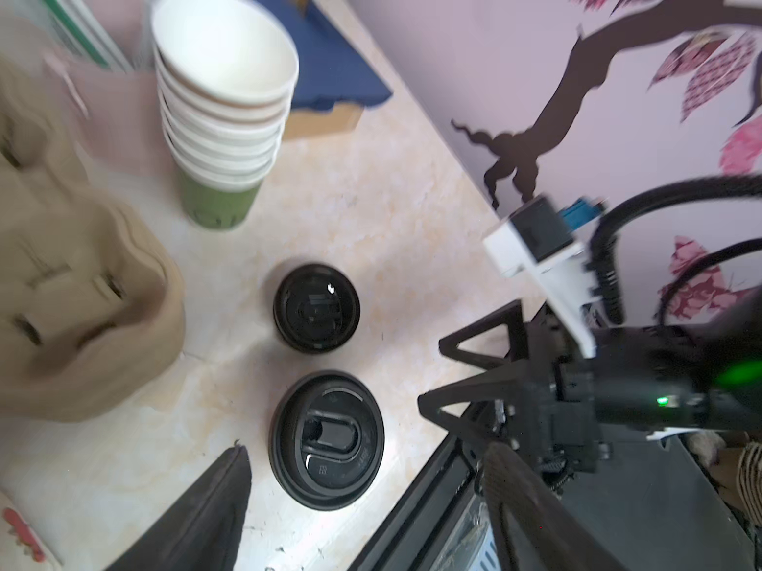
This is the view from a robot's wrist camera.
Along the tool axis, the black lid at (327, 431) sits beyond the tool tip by 10.1 centimetres.
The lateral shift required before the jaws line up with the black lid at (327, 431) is 2.5 centimetres left.
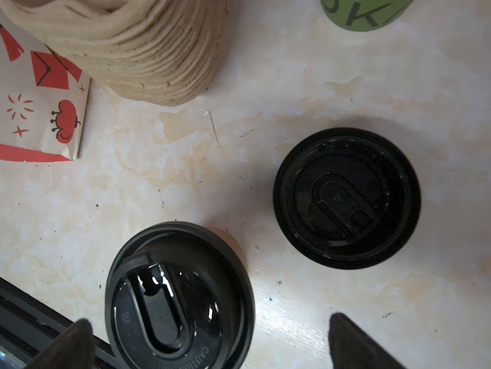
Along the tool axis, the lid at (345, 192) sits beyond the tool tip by 10.3 centimetres.
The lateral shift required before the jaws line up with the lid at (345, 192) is 9.8 centimetres right.
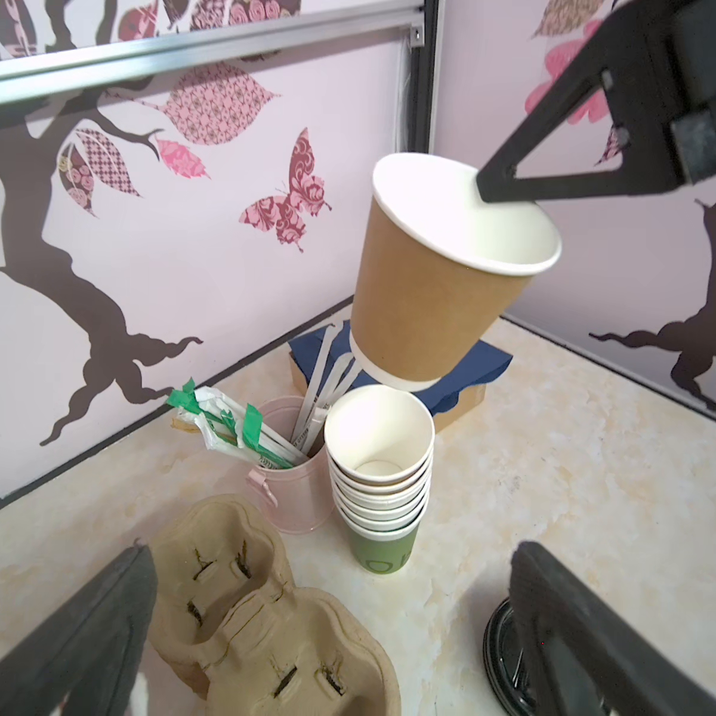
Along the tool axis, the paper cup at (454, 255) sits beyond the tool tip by 8.8 centimetres.
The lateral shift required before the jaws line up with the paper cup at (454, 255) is 4.9 centimetres right.
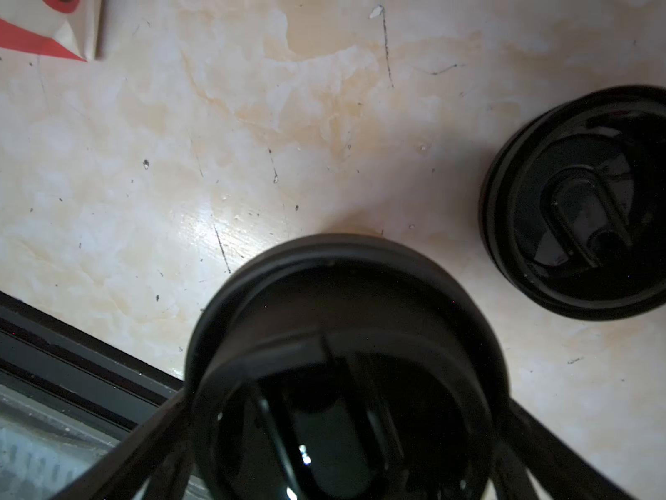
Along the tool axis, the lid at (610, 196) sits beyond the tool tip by 6.4 centimetres.
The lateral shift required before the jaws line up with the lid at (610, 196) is 12.6 centimetres right.
